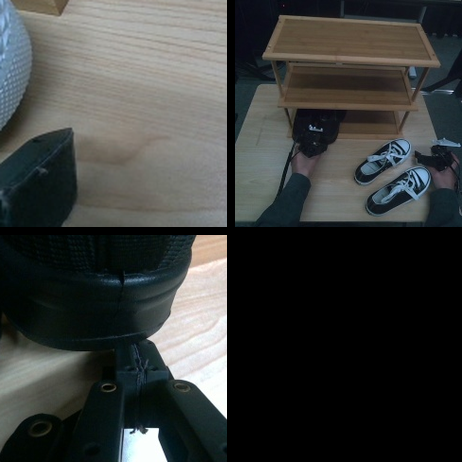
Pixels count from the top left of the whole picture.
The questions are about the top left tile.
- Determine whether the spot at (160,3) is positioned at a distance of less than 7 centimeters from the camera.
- no
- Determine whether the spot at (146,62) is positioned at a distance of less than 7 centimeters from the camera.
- no
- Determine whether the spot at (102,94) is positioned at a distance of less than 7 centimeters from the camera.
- no
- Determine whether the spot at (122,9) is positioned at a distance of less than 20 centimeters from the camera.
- yes
